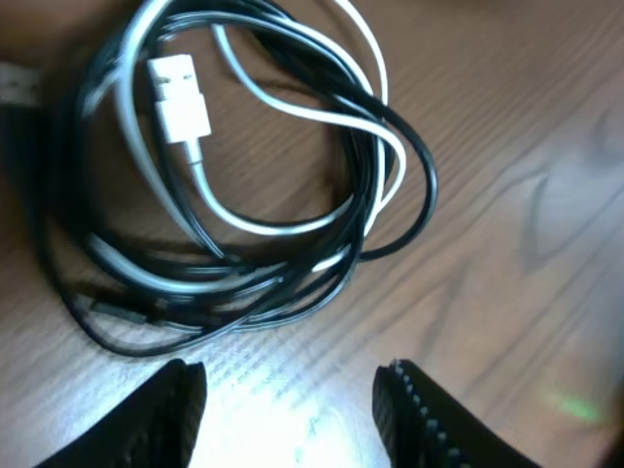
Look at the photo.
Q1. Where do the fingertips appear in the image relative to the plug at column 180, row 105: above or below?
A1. Below

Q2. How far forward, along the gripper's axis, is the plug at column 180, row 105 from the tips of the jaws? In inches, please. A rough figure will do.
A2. 3 in

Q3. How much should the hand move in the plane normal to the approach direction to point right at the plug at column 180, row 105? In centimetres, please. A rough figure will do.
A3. Left: 4 cm, up: 5 cm

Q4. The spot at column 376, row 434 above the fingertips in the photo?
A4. No

